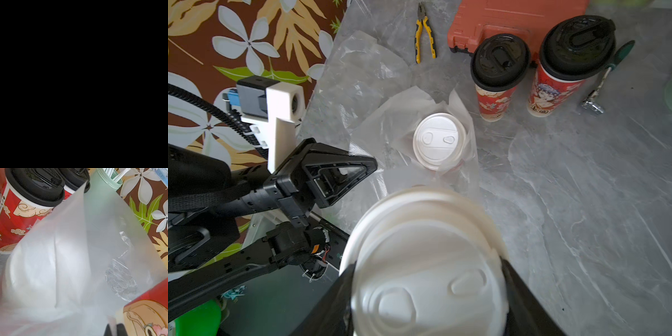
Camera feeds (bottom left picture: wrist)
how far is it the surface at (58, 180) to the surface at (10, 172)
about 68 mm
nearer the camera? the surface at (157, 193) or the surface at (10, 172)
the surface at (10, 172)
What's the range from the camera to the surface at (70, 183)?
about 315 mm
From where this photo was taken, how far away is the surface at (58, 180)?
about 272 mm
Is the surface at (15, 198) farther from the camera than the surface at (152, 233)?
no
